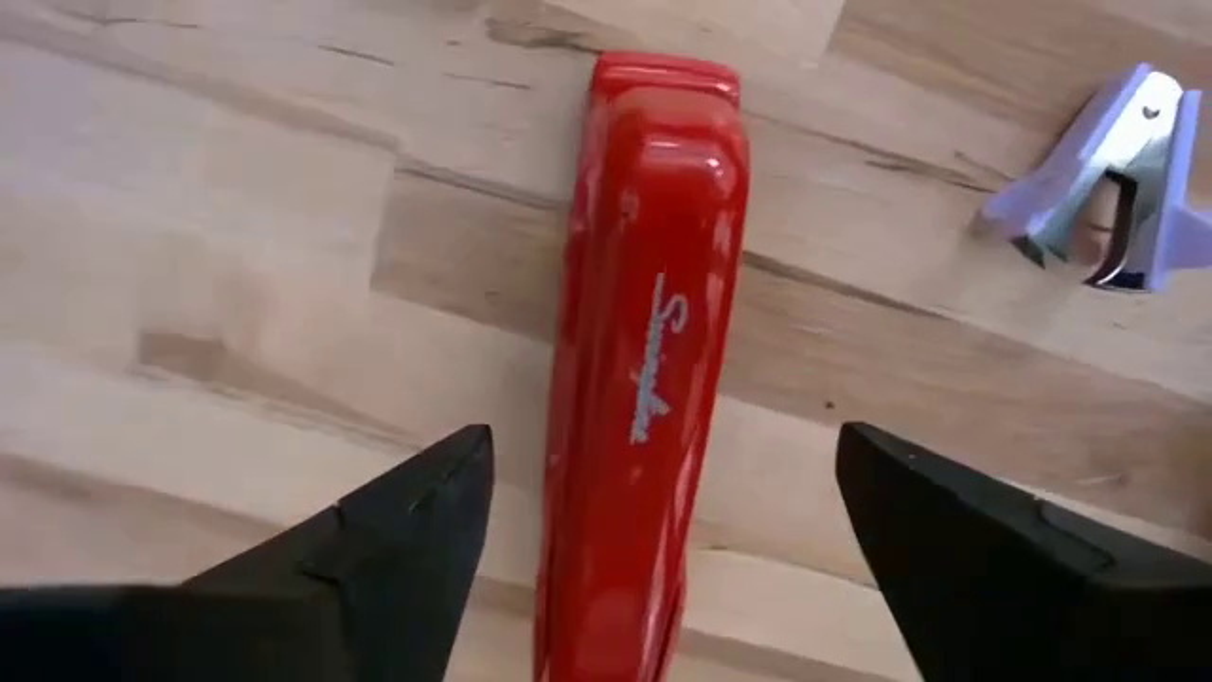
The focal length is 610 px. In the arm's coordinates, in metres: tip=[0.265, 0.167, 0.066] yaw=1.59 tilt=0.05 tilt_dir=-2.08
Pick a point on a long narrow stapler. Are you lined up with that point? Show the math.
Long narrow stapler: pixel (637, 360)
Where the gripper would land: (674, 407)
Offset right in the image ≈ -0.008 m
Offset up in the image ≈ 0.011 m
Image right, in the arm's axes = (cos(yaw), sin(yaw)) = (cos(1.59), sin(1.59)) = (-0.019, 1.000)
Image up, in the arm's axes = (-sin(yaw), cos(yaw)) = (-1.000, -0.019)
Move = offset right × image right + offset up × image up = -0.008 × (-0.019, 1.000) + 0.011 × (-1.000, -0.019) = (-0.011, -0.008) m
Goal = tip + move = (0.265, 0.167) + (-0.011, -0.008) = (0.254, 0.159) m
Distance to move = √((-0.011)² + (-0.008)²) = 0.014 m
Lined up (within 0.02 m)? 0.014 < 0.02, so yes
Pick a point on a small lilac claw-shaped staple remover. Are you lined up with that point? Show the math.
Small lilac claw-shaped staple remover: pixel (1095, 169)
Where the gripper would land: (674, 407)
Offset right in the image ≈ 0.108 m
Offset up in the image ≈ 0.045 m
Image right, in the arm's axes = (cos(yaw), sin(yaw)) = (cos(1.59), sin(1.59)) = (-0.019, 1.000)
Image up, in the arm's axes = (-sin(yaw), cos(yaw)) = (-1.000, -0.019)
Move = offset right × image right + offset up × image up = 0.108 × (-0.019, 1.000) + 0.045 × (-1.000, -0.019) = (-0.047, 0.107) m
Goal = tip + move = (0.265, 0.167) + (-0.047, 0.107) = (0.218, 0.274) m
Distance to move = √((-0.047)² + 0.107²) = 0.117 m
Lined up (within 0.02 m)? 0.117 ≥ 0.02, so no
